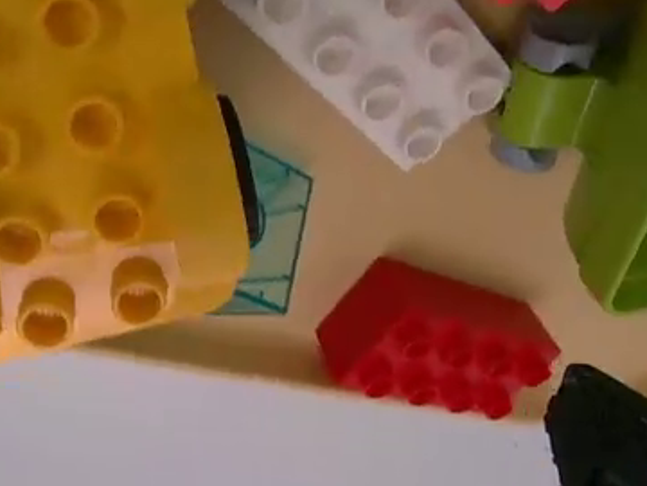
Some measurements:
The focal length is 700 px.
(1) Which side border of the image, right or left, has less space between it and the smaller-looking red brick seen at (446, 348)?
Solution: right
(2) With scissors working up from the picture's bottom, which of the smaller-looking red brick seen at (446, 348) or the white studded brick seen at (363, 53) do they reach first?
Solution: the smaller-looking red brick
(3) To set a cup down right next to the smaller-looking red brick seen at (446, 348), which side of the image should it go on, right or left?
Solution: right
